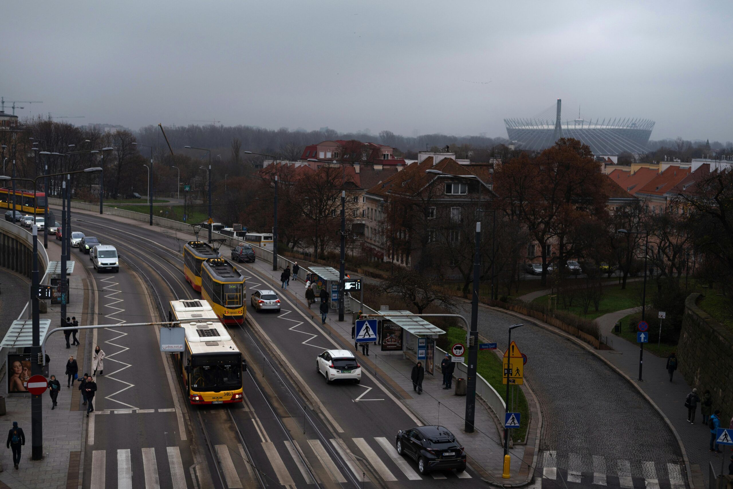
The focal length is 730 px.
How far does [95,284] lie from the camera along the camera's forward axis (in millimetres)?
53500

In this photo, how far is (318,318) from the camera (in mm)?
46344

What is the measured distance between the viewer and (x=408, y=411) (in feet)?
98.3

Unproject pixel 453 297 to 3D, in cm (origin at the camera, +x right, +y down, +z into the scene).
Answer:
(701, 423, 5859)

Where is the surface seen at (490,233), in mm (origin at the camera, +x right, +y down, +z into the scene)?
(10475, -971, 61812)

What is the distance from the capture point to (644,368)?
42.1m

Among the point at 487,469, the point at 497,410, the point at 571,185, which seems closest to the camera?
the point at 487,469

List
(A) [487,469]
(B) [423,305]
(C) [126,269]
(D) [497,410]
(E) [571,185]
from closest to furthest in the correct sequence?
(A) [487,469], (D) [497,410], (B) [423,305], (C) [126,269], (E) [571,185]

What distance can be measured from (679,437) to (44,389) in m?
24.0

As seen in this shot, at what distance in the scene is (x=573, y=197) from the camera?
72.9m

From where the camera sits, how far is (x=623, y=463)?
85.5 feet

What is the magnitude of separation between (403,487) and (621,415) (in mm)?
14440

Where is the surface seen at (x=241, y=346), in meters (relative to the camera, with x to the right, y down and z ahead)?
(-6.73, 5.49, 39.34)

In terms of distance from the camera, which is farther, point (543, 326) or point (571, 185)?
point (571, 185)

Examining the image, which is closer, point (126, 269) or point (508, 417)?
point (508, 417)

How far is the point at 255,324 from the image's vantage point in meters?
44.2

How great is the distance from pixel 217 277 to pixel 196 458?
64.4 ft

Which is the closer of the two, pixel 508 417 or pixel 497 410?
pixel 508 417

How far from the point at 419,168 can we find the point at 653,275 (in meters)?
26.5

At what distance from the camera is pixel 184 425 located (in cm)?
2739

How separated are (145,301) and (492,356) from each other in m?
23.0

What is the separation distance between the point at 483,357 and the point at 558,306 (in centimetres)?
2185

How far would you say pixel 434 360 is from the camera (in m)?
37.1
